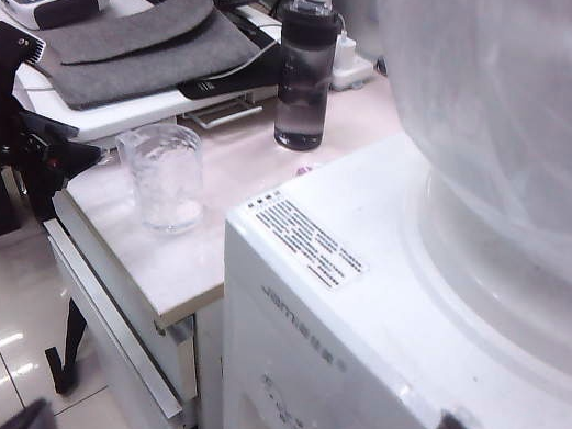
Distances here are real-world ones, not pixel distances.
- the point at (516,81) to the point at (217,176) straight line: 527 millimeters
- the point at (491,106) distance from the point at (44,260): 1581 millimeters
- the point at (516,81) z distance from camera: 145 millimeters
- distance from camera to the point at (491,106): 159 millimeters
